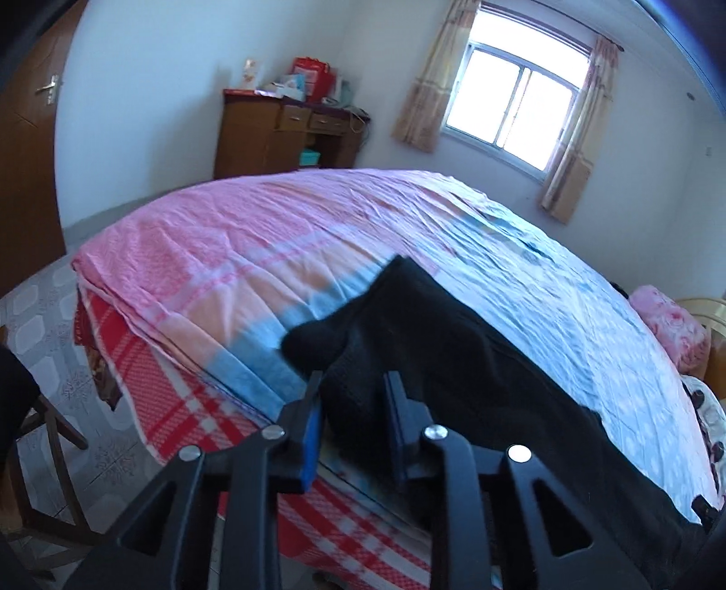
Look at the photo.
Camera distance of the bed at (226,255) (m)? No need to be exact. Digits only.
0.2
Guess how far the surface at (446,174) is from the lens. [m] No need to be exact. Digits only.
2.1
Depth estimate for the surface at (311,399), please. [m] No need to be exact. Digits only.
0.1
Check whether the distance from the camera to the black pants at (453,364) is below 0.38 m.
Yes
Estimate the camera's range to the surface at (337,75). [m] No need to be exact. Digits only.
1.9
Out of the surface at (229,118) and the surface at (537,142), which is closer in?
surface at (229,118)
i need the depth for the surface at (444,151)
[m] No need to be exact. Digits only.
2.1
